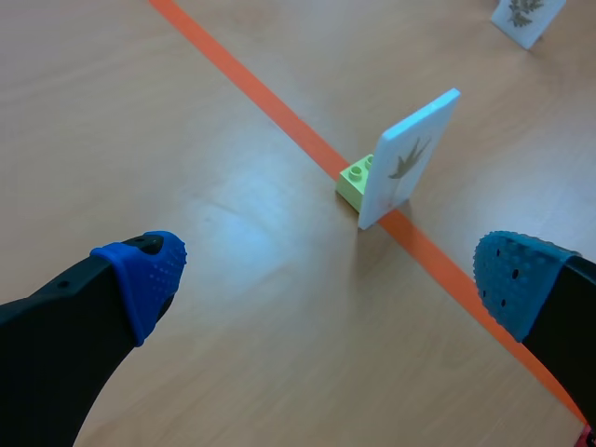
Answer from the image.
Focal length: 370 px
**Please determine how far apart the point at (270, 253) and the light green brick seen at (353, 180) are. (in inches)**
Estimated: 2.9 in.

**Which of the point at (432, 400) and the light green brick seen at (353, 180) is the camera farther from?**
The light green brick seen at (353, 180) is the more distant one.

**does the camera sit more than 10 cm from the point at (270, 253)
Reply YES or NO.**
YES

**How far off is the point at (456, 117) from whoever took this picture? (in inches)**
Estimated at 12.0 in.

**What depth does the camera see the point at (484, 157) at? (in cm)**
28.9 cm or so.

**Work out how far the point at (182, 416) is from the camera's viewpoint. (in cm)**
Estimated at 18.6 cm.

